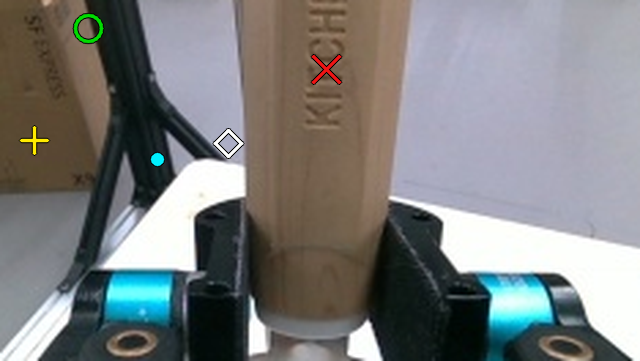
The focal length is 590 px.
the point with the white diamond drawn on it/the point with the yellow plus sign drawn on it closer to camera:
The point with the yellow plus sign drawn on it
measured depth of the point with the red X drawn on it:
8.8 centimetres
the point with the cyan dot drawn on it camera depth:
150.1 centimetres
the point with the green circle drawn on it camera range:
150.5 centimetres
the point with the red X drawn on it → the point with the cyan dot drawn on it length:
147.5 centimetres
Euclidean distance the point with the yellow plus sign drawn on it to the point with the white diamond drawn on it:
56.2 centimetres
